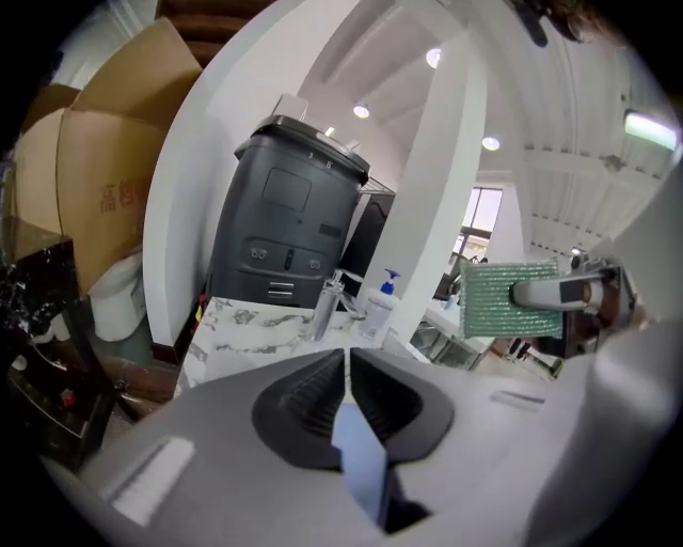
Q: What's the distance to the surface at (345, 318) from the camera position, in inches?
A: That's 16.2 inches.
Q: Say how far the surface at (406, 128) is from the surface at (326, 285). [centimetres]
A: Roughly 658.0 centimetres.
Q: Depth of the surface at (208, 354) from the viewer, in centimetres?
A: It's 16.0 centimetres away.
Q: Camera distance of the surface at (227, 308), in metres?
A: 0.265 metres.
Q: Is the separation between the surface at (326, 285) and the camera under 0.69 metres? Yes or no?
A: yes
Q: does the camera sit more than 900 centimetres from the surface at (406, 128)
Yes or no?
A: no
